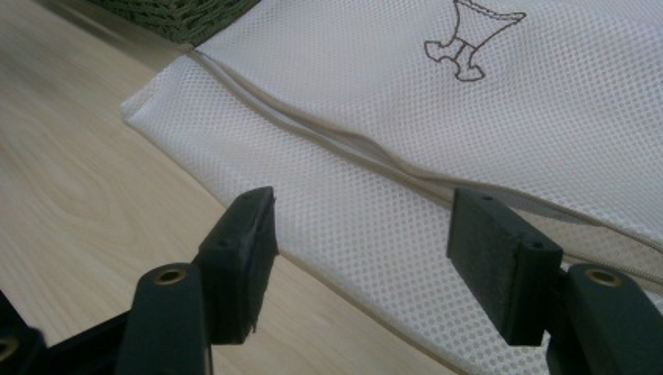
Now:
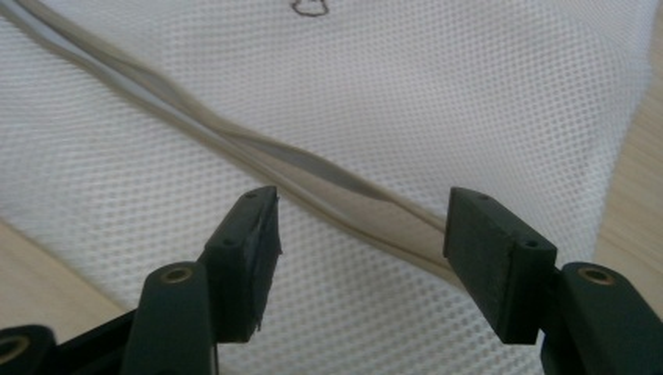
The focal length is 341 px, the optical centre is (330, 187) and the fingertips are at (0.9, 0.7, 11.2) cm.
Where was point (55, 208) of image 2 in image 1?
[295, 238]
